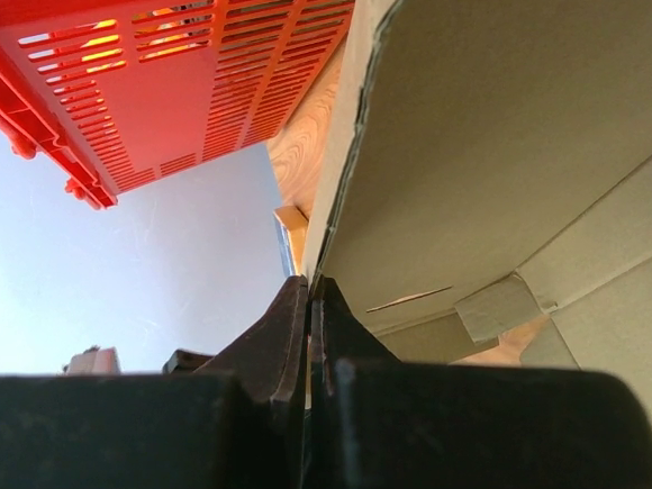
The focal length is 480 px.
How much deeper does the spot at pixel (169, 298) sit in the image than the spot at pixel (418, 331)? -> 46 centimeters
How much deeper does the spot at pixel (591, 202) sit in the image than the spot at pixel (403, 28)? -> 12 centimeters
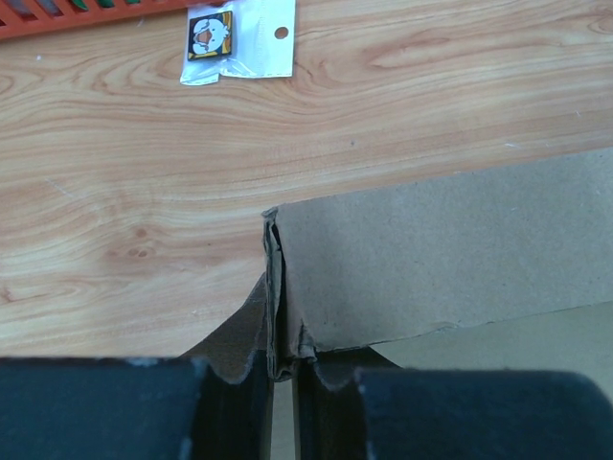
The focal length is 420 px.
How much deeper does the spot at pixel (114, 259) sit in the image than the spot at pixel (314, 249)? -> 14 centimeters
